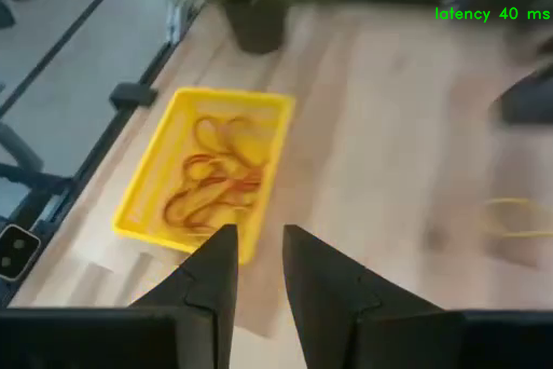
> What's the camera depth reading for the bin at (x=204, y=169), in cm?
roughly 34.5cm
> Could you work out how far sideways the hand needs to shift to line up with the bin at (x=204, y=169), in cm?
3.5cm left
